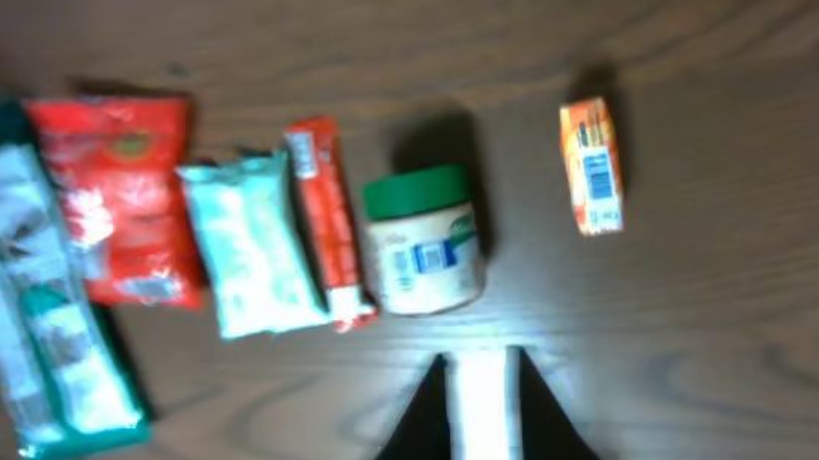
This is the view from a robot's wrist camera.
Suppose someone pokes the red pouch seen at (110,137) so it slides left in the picture; does it go toward the centre or away from the centre of the frame?
away from the centre

To crop the slim red stick packet seen at (312,134) out of the photo while keeping the jar, which edge should you trim from: bottom or top?
top

Which side should I shove the small orange box seen at (589,142) from, right or left, so it slides out of the frame across the more distant side edge?
right

When handing tools across in bottom-to-top image order, which of the jar or the slim red stick packet seen at (312,134) passes over last?
the slim red stick packet

If I put my fingers on the right side of the jar, from the camera's view, are they between the jar and the red pouch?
no

Would it be a mistake to describe the jar as being to the left of the pale mint packet seen at (238,191) in this photo?
yes

